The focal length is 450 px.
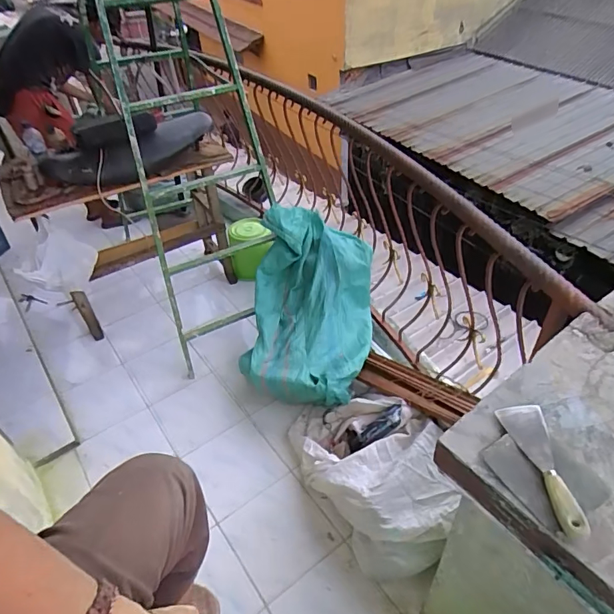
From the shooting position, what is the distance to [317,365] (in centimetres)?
162.9

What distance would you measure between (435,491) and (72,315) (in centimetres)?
187.6

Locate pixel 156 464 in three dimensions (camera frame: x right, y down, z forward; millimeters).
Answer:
(-173, 181, 522)

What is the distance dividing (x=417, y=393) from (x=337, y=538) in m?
0.514

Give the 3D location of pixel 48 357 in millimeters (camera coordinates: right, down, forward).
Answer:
(-1166, 230, 2048)

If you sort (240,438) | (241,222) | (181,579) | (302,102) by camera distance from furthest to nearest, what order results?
(241,222), (302,102), (240,438), (181,579)

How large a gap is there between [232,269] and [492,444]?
173.1cm

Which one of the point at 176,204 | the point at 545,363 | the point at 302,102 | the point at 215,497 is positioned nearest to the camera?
the point at 545,363

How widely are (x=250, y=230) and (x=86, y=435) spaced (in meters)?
1.190

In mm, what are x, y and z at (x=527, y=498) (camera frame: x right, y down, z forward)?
(303, 264, 626)

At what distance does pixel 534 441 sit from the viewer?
668 mm

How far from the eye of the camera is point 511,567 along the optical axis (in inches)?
31.06

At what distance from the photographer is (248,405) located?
1.781 metres

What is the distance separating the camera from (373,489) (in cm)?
129.1

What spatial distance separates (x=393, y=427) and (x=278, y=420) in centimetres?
46.4

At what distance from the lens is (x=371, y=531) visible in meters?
1.278

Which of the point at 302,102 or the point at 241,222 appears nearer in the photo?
the point at 302,102

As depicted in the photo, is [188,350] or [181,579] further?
[188,350]

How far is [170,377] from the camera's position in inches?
75.72

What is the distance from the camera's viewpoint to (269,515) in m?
1.461

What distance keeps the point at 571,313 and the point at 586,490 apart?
0.411 m

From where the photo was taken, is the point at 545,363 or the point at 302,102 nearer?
the point at 545,363

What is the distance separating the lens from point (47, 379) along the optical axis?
1964 mm
